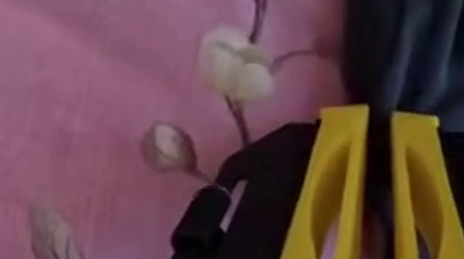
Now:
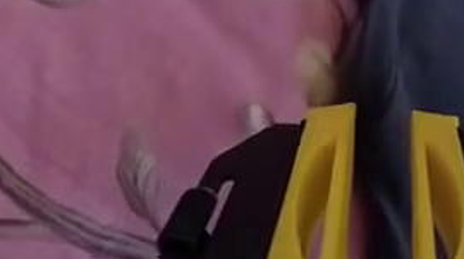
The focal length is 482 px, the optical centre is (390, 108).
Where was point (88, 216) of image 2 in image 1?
out of view
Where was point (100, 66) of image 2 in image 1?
out of view
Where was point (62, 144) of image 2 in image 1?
out of view
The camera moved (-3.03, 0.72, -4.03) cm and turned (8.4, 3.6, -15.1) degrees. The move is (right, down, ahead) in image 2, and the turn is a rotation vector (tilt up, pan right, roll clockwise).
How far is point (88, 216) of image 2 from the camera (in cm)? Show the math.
Match in image 1: out of view, so can't triangulate
Depth ≈ 13.5 cm
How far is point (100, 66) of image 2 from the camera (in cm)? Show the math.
Match in image 1: out of view, so can't triangulate
Depth ≈ 14.8 cm
